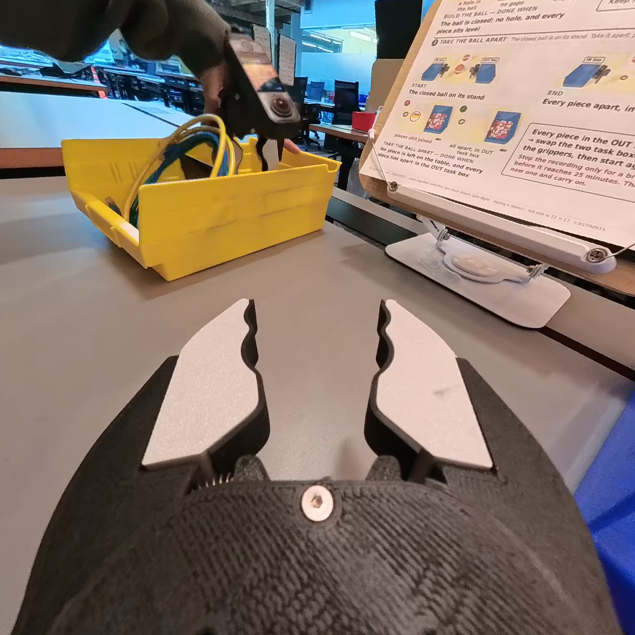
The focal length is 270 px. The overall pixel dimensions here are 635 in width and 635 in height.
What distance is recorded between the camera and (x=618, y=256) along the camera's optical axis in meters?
0.213

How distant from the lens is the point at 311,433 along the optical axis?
0.600 feet

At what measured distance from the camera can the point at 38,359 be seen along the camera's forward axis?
0.203m

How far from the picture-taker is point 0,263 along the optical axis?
0.288 m

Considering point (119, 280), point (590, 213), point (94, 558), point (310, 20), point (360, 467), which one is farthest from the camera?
point (310, 20)

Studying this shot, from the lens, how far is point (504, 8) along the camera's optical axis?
0.835ft

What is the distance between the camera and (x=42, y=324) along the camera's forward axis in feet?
0.756

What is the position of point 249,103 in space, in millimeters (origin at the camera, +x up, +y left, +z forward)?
(240, 76, 298)

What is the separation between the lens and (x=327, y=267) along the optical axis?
360mm

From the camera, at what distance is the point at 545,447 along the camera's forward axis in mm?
192

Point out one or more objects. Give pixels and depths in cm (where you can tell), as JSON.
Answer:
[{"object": "tilted instruction sheet", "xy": [515, 103], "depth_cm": 24.7}, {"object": "grey table", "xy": [86, 326], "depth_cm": 23.3}, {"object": "blue bin", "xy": [615, 498], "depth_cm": 11.1}, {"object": "dark sleeve", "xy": [103, 24], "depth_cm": 26.0}, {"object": "yellow plastic bin", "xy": [237, 220], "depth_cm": 31.5}, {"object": "looped ethernet cords", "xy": [206, 148]}]

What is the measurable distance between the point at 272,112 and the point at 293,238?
164 mm

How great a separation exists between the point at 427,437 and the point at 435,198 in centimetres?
27.4

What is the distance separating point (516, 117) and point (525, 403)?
258mm

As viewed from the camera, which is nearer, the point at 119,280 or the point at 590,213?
the point at 590,213

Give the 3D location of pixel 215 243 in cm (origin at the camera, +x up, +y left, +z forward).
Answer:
(8.6, 11.9, 31.1)

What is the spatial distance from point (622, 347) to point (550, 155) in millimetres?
227

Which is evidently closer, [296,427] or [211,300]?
[296,427]
